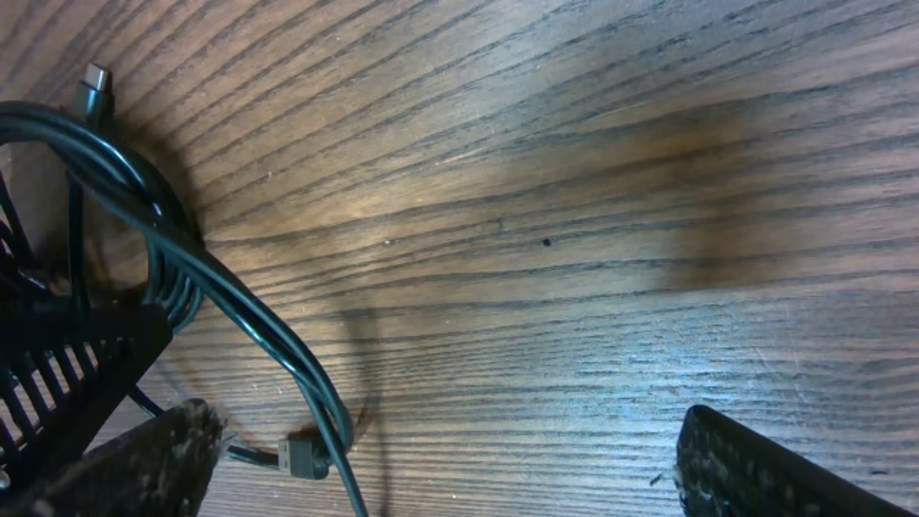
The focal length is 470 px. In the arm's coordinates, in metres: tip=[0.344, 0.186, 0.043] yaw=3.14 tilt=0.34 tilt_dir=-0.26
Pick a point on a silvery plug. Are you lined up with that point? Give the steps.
Silvery plug: at (95, 78)
Spot straight below the gripper: (510, 319)
Offset right in the picture ~ -0.153 m
Offset up in the picture ~ 0.069 m
Picture right, in the arm's axes = (cos(yaw), sin(yaw)) = (cos(3.14), sin(3.14)) = (-1.000, 0.002)
Picture up, in the arm's axes = (-sin(yaw), cos(yaw)) = (-0.002, -1.000)
Move = offset right * picture right + offset up * picture up = -0.153 * (-1.000, 0.002) + 0.069 * (-0.002, -1.000) = (0.153, -0.069) m
New position = tip + move = (0.344, 0.186) + (0.153, -0.069) = (0.497, 0.117) m
Distance to move = sqrt(0.153**2 + (-0.069)**2) = 0.168 m
Lined up (within 0.02 m)? 0.168 >= 0.02, so no
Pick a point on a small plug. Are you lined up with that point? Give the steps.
Small plug: at (303, 458)
Spot straight below the gripper: (510, 319)
Offset right in the picture ~ -0.078 m
Offset up in the picture ~ -0.071 m
Picture right, in the arm's axes = (cos(yaw), sin(yaw)) = (cos(3.14), sin(3.14)) = (-1.000, 0.002)
Picture up, in the arm's axes = (-sin(yaw), cos(yaw)) = (-0.002, -1.000)
Move = offset right * picture right + offset up * picture up = -0.078 * (-1.000, 0.002) + (-0.071) * (-0.002, -1.000) = (0.078, 0.071) m
New position = tip + move = (0.344, 0.186) + (0.078, 0.071) = (0.422, 0.257) m
Distance to move = sqrt(0.078**2 + 0.071**2) = 0.105 m
Lined up (within 0.02 m)? 0.105 >= 0.02, so no
